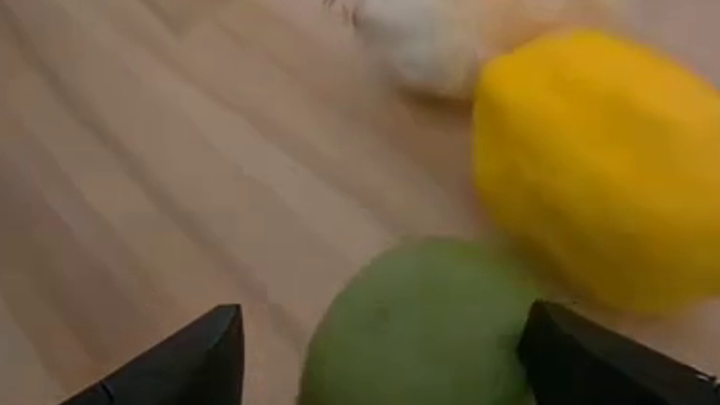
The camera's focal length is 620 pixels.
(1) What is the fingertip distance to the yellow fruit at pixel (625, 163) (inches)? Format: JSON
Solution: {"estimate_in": 2}
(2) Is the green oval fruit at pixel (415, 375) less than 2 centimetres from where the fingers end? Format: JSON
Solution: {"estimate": true}
